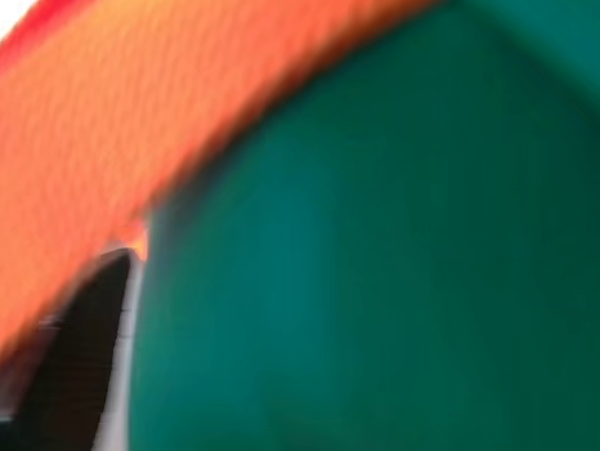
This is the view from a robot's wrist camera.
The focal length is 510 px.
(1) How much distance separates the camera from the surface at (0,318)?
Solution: The surface at (0,318) sits about 0.059 metres away.
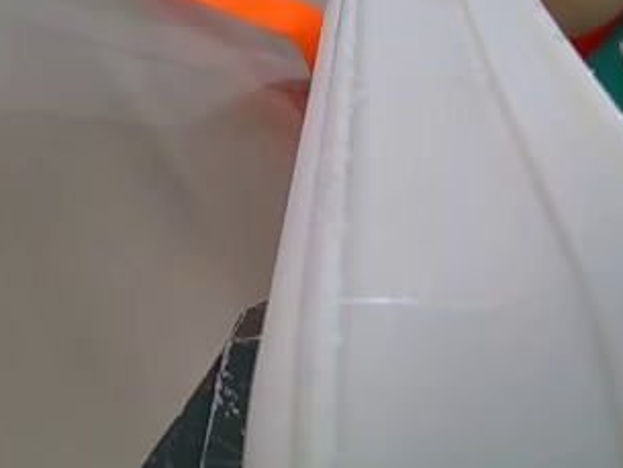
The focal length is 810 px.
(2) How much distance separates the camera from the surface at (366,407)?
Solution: The surface at (366,407) sits about 0.071 metres away.
